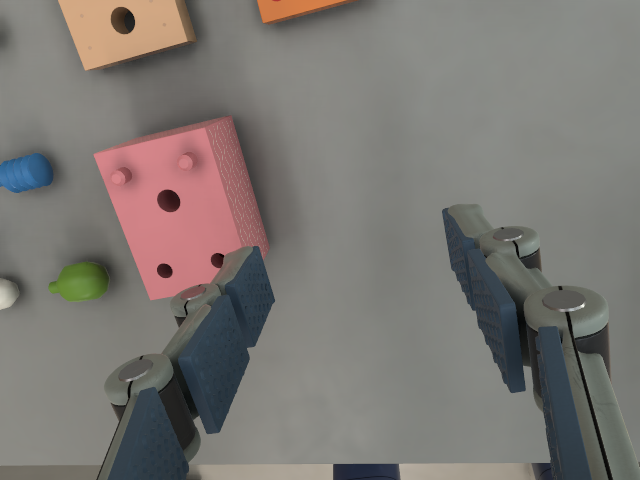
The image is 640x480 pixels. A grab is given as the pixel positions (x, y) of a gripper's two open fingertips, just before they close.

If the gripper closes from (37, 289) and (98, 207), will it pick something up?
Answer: No

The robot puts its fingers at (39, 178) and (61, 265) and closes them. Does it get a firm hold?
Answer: No

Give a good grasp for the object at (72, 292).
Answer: [[52, 269], [131, 279]]

